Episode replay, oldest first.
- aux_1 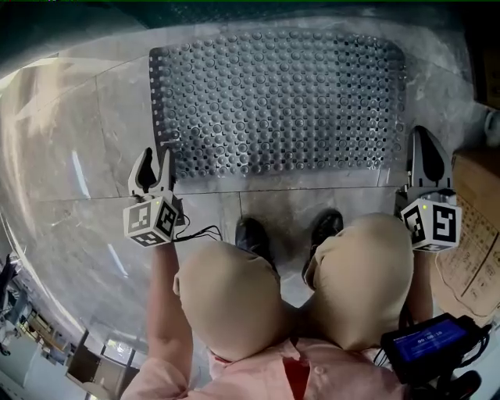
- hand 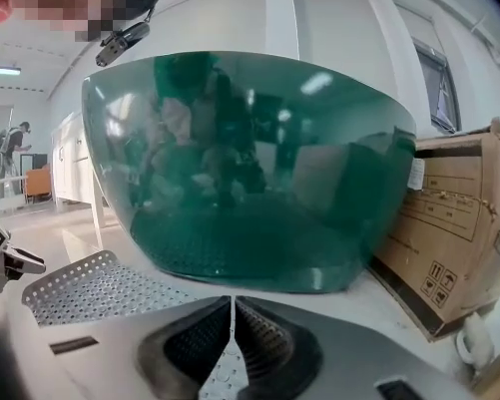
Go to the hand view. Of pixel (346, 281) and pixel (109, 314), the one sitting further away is pixel (346, 281).
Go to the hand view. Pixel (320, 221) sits 0.312 m from the camera.
